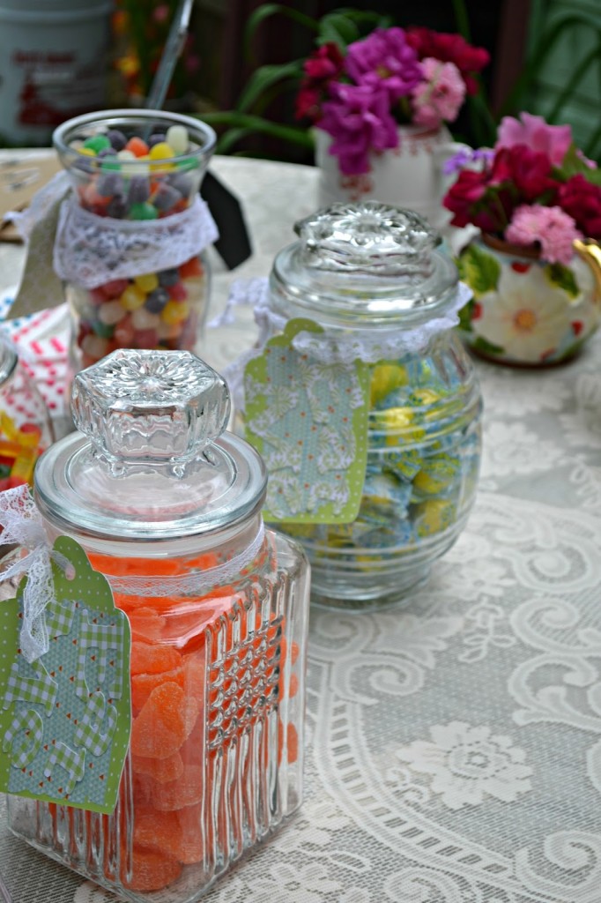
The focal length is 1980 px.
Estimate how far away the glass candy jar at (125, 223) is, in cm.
124.2
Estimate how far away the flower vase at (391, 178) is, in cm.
156.3
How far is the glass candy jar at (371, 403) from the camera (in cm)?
110.4
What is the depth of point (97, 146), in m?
1.253
